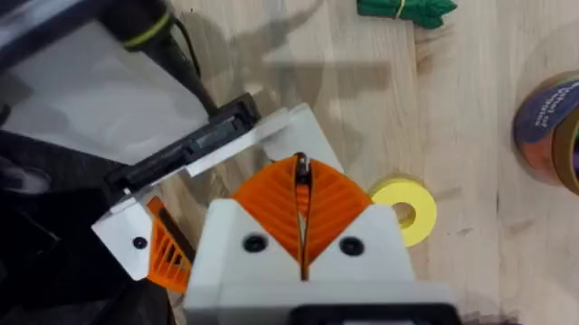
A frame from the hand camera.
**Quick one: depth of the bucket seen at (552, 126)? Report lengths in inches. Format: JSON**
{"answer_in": 12.9}

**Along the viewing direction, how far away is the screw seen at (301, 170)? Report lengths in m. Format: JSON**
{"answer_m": 0.183}

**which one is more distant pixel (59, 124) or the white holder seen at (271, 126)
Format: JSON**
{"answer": "white holder seen at (271, 126)"}

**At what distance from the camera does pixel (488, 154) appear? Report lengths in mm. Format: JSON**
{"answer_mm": 406}

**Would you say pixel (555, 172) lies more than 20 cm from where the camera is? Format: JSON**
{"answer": true}

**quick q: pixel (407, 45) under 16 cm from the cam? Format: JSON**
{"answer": false}

